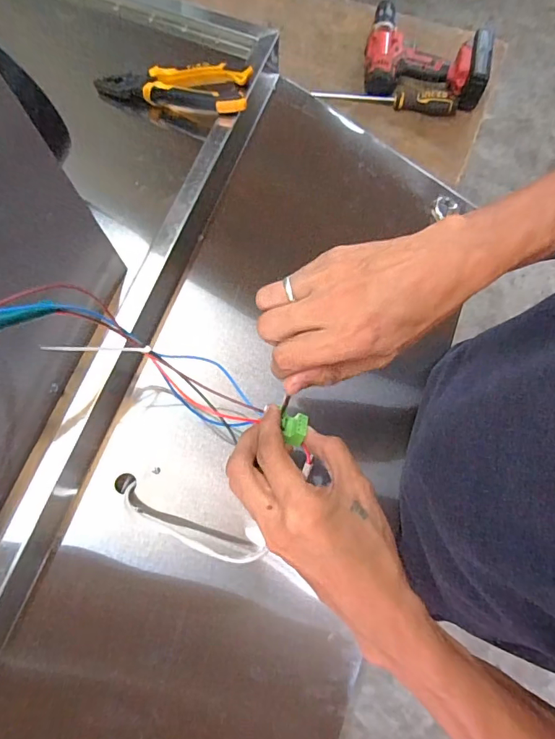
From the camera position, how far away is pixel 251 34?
0.483 m

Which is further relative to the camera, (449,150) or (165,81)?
(449,150)

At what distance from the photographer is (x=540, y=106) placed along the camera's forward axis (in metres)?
1.678

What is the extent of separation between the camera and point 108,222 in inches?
17.78

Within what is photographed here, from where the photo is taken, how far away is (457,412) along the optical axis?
399 millimetres

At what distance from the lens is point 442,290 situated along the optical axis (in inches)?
11.33

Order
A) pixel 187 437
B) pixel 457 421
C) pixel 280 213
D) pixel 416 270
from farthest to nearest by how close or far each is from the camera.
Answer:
1. pixel 280 213
2. pixel 187 437
3. pixel 457 421
4. pixel 416 270

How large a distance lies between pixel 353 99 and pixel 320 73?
8.1cm

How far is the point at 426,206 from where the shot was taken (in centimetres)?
58.2

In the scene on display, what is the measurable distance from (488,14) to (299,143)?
1932mm

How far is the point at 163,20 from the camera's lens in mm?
500

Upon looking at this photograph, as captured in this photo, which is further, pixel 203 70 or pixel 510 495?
pixel 203 70

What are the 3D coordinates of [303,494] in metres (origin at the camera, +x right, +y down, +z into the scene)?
(0.016, 0.077, 0.277)

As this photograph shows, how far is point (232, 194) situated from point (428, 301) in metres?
0.303

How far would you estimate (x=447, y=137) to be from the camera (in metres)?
0.767

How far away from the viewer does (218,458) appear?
45.6 cm

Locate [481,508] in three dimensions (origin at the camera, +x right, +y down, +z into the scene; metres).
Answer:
(0.158, 0.108, 0.344)

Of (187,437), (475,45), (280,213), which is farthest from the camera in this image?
(475,45)

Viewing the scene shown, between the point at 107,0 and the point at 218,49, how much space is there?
0.134 m

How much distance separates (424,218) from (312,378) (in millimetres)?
383

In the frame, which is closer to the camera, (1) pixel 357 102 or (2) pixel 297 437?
(2) pixel 297 437

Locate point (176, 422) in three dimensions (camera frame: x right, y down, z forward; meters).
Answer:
(-0.102, 0.053, 0.450)

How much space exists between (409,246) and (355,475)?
161 millimetres
